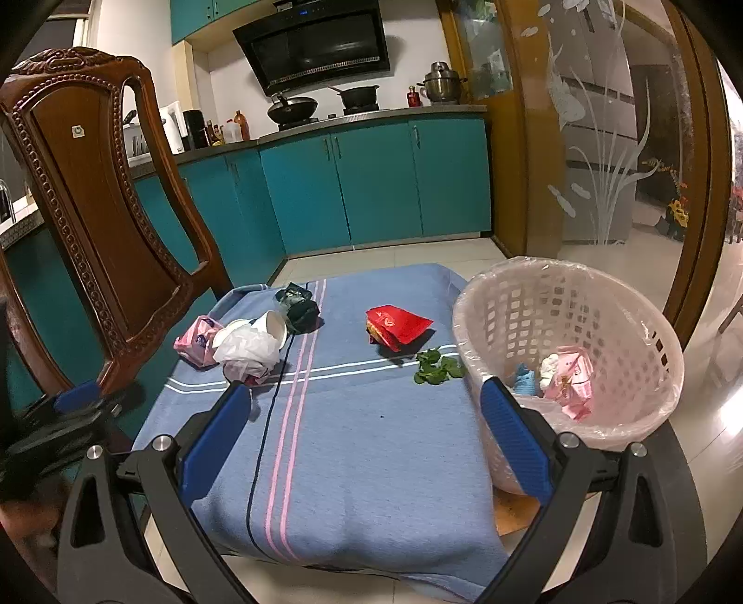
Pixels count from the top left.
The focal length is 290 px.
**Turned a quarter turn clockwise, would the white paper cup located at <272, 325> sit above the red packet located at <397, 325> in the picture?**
Yes

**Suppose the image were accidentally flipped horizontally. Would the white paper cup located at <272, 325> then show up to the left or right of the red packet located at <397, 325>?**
Right

